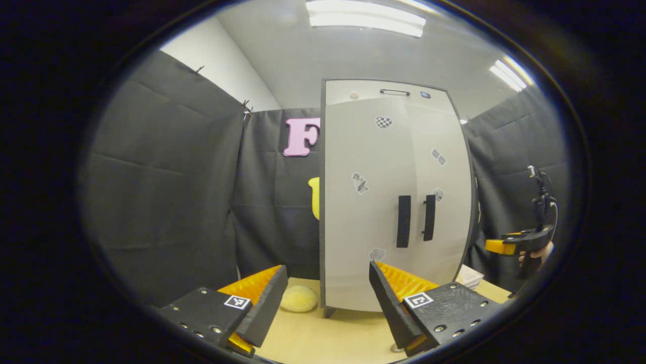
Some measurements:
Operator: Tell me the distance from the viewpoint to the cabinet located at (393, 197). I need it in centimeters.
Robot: 35.4 centimeters
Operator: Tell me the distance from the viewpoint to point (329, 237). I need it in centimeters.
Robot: 39.2 centimeters
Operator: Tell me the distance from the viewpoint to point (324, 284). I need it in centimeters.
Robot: 38.0 centimeters
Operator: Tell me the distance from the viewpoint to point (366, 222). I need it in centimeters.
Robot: 36.8 centimeters
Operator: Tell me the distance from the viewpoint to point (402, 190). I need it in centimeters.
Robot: 35.0 centimeters
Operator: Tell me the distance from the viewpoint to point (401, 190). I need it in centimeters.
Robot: 35.1 centimeters
